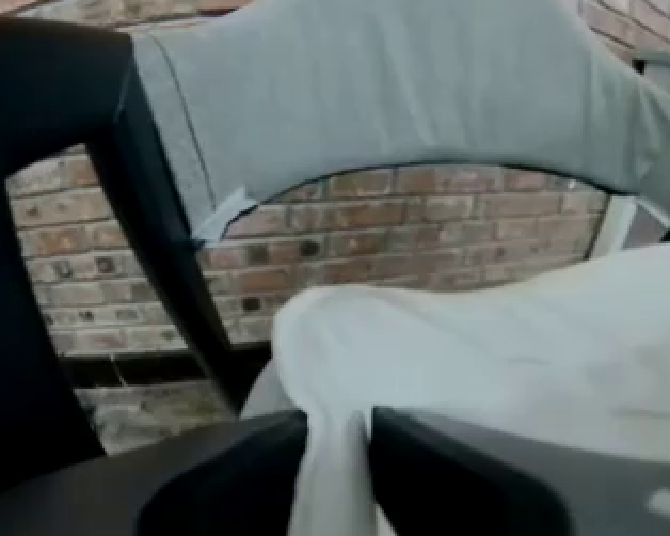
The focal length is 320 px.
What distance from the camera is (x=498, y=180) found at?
58.8 cm

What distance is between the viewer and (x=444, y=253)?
0.660 m

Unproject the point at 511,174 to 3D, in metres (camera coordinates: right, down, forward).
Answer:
(0.355, -0.188, 0.586)

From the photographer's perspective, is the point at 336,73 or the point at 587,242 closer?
the point at 336,73

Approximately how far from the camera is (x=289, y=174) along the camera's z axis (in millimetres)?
240

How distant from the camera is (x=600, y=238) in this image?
72.2 centimetres

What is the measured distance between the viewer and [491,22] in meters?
0.262

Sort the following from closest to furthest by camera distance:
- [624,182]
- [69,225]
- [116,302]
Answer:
[624,182] → [69,225] → [116,302]

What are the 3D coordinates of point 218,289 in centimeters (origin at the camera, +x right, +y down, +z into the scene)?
(-22.2, 4.2, 59.5)

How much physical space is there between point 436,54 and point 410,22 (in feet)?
0.132

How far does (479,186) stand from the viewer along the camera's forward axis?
58.8 centimetres

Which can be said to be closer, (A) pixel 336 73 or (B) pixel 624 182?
(A) pixel 336 73

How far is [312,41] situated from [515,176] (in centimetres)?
53.8

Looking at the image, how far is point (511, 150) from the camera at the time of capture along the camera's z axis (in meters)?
0.321

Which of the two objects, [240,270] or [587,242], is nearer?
[240,270]

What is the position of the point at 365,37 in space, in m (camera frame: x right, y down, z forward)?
(0.027, -0.200, 0.241)

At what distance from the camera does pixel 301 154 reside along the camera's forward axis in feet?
0.799

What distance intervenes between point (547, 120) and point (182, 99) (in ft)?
1.167

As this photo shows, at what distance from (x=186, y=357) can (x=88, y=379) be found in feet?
0.888

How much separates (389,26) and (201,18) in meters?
0.286

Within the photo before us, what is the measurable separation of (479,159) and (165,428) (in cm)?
75.9

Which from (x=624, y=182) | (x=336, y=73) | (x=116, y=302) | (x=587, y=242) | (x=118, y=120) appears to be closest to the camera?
(x=118, y=120)

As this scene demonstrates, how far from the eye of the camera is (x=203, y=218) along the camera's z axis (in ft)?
0.565
